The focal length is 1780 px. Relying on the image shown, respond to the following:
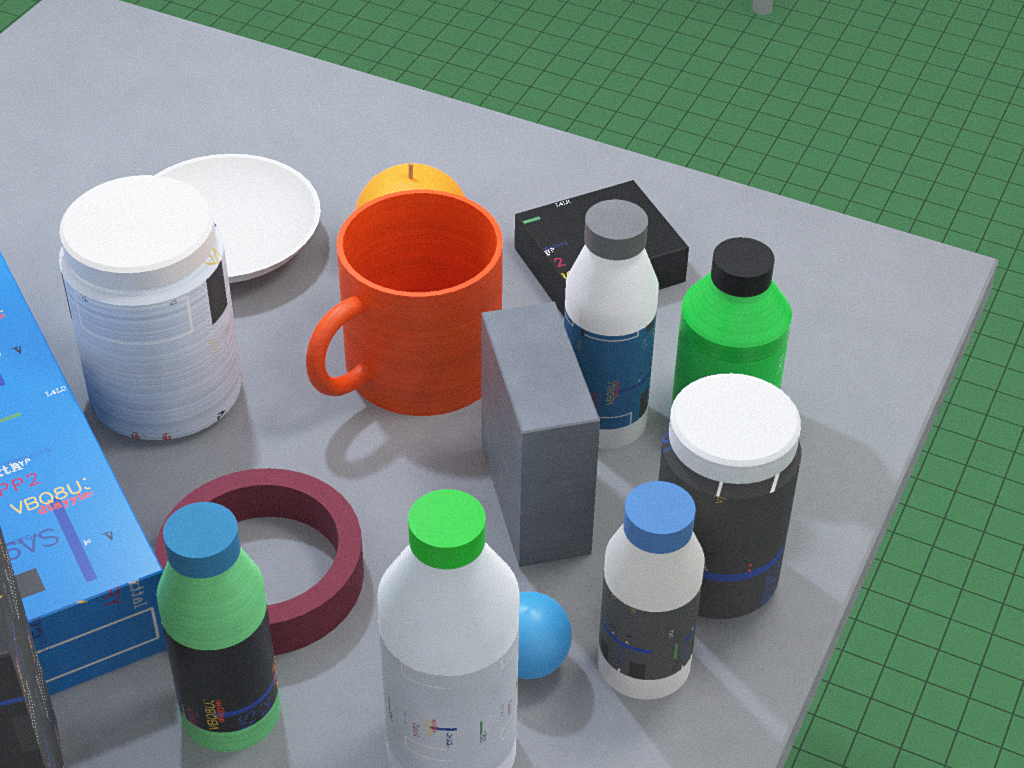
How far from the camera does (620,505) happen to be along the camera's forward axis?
90.4 centimetres

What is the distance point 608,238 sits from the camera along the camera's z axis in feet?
2.764

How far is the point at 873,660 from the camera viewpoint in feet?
5.602

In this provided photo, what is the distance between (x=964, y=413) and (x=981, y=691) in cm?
37.2

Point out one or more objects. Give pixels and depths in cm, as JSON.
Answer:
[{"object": "jar", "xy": [150, 307], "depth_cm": 86.1}]

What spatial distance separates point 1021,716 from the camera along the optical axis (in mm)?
1663

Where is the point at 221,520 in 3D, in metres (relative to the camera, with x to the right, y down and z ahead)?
(-0.119, 0.056, 0.728)

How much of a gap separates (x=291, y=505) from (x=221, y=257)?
0.420 feet

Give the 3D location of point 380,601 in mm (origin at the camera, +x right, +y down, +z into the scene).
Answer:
(-53, 88, 718)

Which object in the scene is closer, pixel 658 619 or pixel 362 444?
pixel 658 619

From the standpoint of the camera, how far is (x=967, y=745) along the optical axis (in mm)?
1640

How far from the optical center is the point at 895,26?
97.83 inches

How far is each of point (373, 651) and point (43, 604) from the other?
0.153 metres

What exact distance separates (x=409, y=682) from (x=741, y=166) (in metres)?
1.614

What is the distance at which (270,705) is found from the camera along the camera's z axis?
2.604 ft

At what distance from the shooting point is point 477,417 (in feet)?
3.108

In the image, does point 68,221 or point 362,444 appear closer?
point 68,221

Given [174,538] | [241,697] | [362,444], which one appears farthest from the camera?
[362,444]
